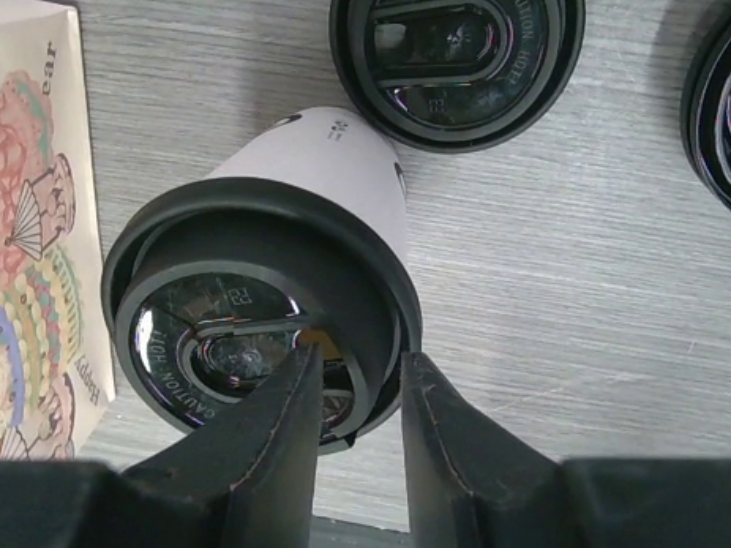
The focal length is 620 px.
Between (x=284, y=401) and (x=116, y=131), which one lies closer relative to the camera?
(x=284, y=401)

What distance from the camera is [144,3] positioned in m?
0.235

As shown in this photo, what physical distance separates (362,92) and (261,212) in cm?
10.8

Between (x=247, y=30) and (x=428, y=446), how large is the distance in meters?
0.196

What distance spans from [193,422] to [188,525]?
0.418 ft

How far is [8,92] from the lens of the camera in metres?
0.211

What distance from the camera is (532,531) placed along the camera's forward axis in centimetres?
4.3

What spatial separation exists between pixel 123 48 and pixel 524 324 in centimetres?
20.9

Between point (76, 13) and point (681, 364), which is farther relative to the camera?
point (681, 364)

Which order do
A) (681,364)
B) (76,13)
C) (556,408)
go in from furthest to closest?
(556,408) → (681,364) → (76,13)

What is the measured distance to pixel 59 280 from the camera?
26.8cm

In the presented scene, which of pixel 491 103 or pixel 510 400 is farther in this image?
pixel 510 400

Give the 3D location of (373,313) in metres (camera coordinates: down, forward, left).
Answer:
(0.009, 0.145, -0.002)

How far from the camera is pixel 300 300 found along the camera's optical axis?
0.439 ft

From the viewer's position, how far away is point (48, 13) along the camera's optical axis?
0.229m

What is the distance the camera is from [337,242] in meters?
0.140

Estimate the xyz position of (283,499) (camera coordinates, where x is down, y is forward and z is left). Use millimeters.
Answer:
(31, 85, 11)

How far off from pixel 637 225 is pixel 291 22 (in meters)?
0.160

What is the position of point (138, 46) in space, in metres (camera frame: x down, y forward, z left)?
(-0.089, 0.244, 0.089)

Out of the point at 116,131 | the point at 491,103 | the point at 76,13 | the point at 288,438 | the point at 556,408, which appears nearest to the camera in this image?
the point at 288,438

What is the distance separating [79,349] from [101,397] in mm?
50

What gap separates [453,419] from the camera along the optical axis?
96 millimetres

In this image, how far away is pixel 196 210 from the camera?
140mm
